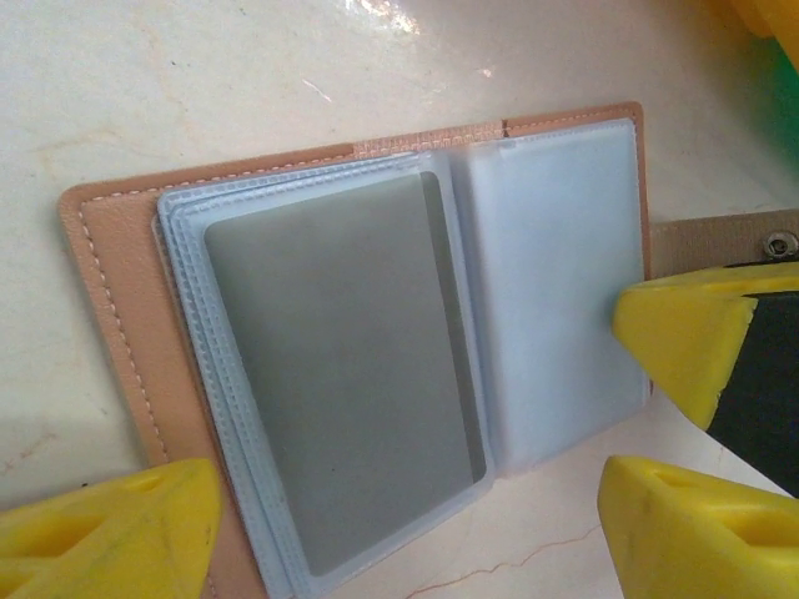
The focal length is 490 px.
Question: Tell me how much farther the gripper must advance to line up with the dark grey card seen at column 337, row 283.
[1] 1.0 cm
[2] 1.7 cm
[3] 2.7 cm
Answer: [3]

Question: Does the ray from the fingers go within 1.4 cm of the dark grey card?
[1] Yes
[2] No
Answer: [2]

Question: How should I move — left/right, up/down — so the gripper aims at the card holder seen at column 397, row 315, in cm?
Answer: 0.2 cm left, then 1.9 cm up.

Question: How far to go forward till I'm level with the card holder seen at column 397, row 315?
[1] 3.2 cm
[2] 2.1 cm
Answer: [1]

